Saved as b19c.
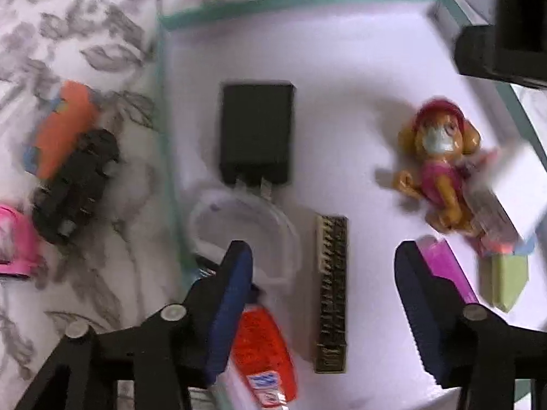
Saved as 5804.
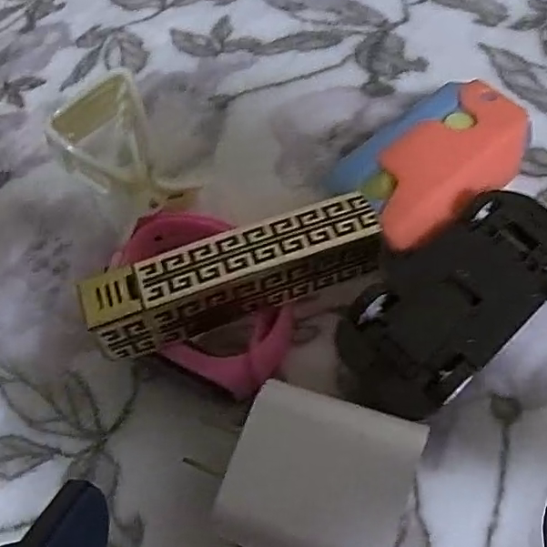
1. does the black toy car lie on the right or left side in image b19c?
left
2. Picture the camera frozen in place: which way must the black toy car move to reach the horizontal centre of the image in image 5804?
left
